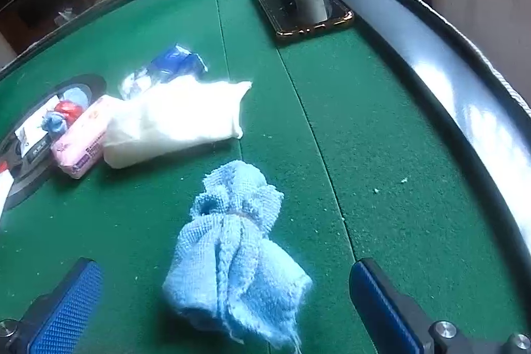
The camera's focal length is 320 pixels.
Against the tied blue towel at (x=235, y=263), in depth from the camera, the white pillow-like pack at (x=173, y=123) is farther.
Left/right direction to push the white pillow-like pack at (x=173, y=123) to the phone: right.
Relative to the phone, the pink pack at (x=83, y=140) is on the left in the image.
Relative to the tied blue towel at (x=235, y=263), the pink pack at (x=83, y=140) is on the left in the image.
Vertical direction in the photo, the white pillow-like pack at (x=173, y=123) to the phone: up.
the on-screen vertical direction for getting the pink pack at (x=83, y=140) to the phone is up
